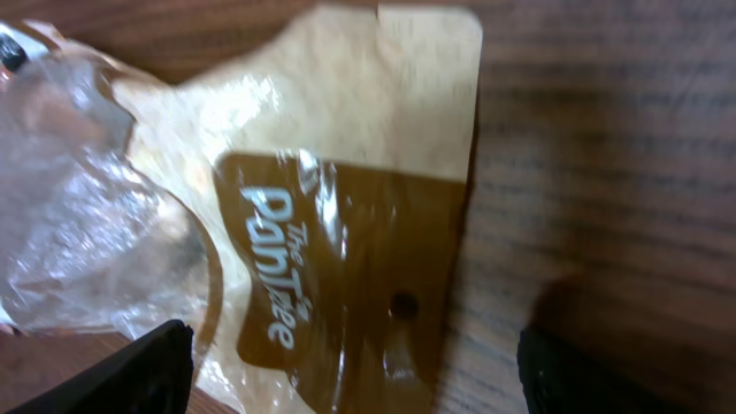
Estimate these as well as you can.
Question: If I want the fingers aimed exactly at the packet, how do I shift them without going forward?
Answer: 1.8 cm to the left and 4.2 cm up

Question: In the direction the fingers point, how far is the packet ahead of the jaws?
Answer: 3.3 cm

